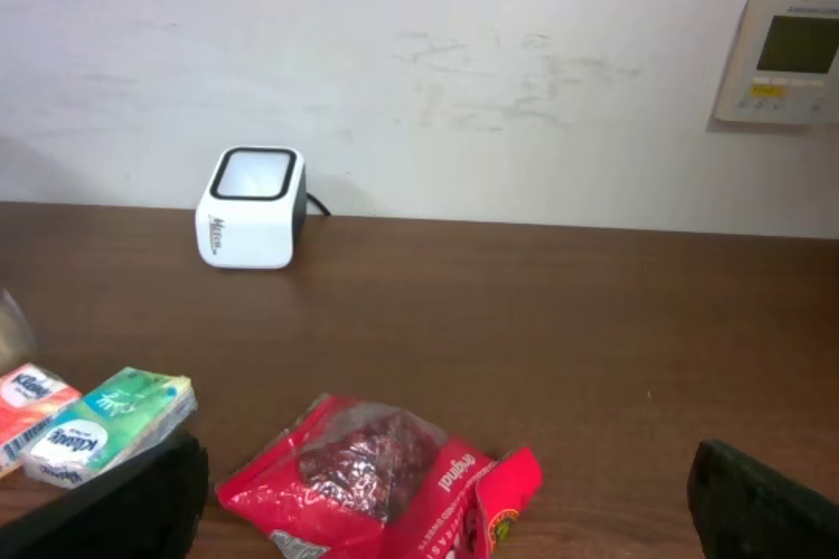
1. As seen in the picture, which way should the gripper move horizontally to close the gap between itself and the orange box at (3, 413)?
left
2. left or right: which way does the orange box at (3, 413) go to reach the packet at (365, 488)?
right
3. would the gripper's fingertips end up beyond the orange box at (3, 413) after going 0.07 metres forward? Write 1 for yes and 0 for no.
0
